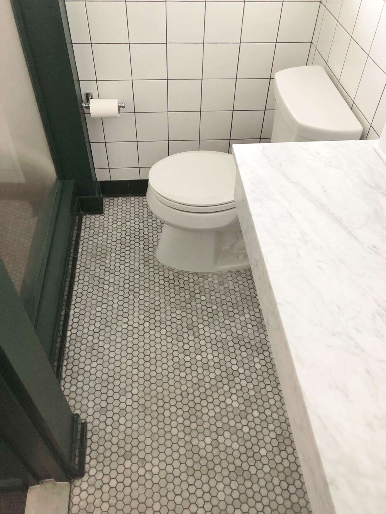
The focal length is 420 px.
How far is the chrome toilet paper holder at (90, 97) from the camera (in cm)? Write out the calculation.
Opposite edges: (82, 103), (124, 103)
Physical span ≈ 17.9 cm
Span in pixels = 124 - 82 = 42 px
Distance = focal length × physical span / span in pixels = 420 × 17.9 / 42 = 179.0 cm
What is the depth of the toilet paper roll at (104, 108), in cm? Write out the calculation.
Opposite edges: (89, 109), (119, 109)
Physical span ≈ 12.3 cm
Span in pixels = 119 - 89 = 30 px
Distance = focal length × physical span / span in pixels = 420 × 12.3 / 30 = 172.2 cm
